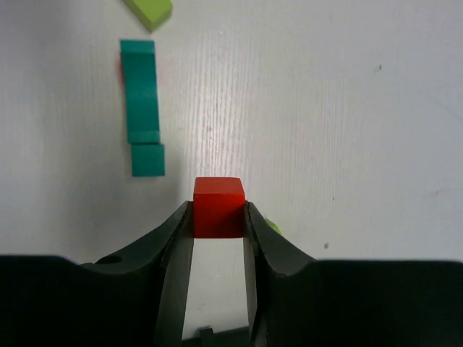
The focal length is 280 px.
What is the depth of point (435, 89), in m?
0.329
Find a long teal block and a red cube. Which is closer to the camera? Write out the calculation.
Long teal block: at (137, 52), depth ≈ 20.5 cm
Red cube: at (219, 200), depth ≈ 14.2 cm
Depths: 14.2 < 20.5
Answer: red cube
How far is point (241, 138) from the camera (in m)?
0.283
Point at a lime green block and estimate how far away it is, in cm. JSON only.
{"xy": [152, 12], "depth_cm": 22.6}
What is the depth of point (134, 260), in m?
0.074
